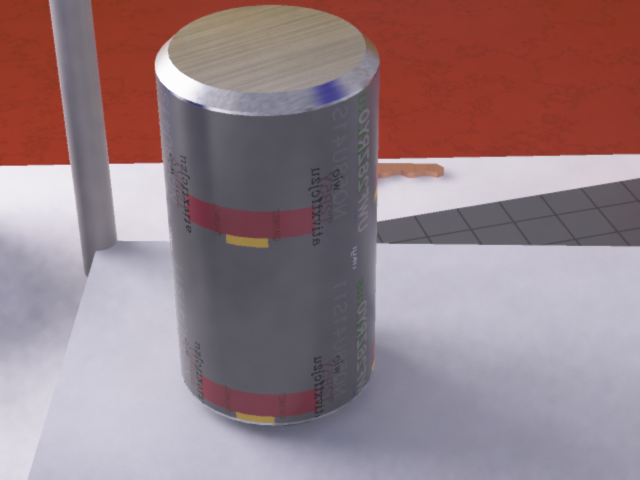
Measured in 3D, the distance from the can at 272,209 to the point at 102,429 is 104 mm.
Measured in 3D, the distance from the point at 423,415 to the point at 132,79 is 1789 mm.
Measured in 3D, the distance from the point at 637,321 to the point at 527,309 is 39 mm.
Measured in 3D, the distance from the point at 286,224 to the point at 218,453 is 85 mm.
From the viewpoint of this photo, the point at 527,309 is 493 mm away.
